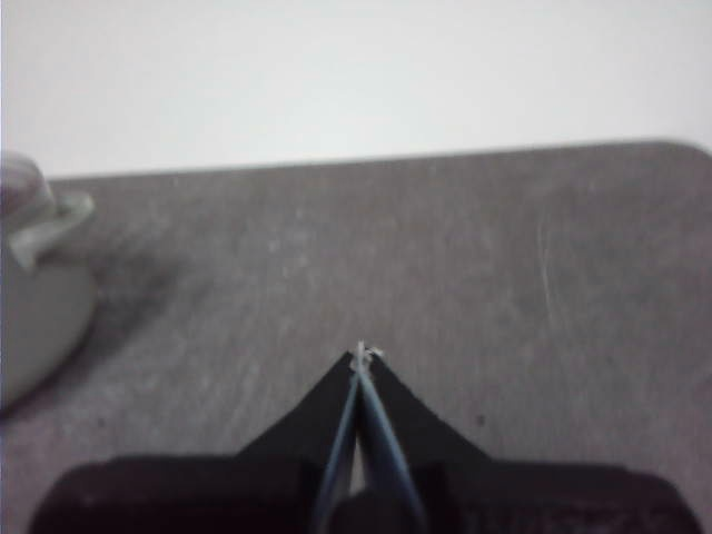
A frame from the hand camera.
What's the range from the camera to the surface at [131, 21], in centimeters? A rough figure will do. 68 cm
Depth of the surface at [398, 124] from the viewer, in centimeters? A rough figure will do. 73 cm
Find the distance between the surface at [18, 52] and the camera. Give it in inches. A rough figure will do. 28 in
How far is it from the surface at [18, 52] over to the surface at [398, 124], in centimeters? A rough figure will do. 54 cm
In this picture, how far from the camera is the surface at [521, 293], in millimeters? 426 mm
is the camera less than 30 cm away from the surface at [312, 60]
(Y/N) N
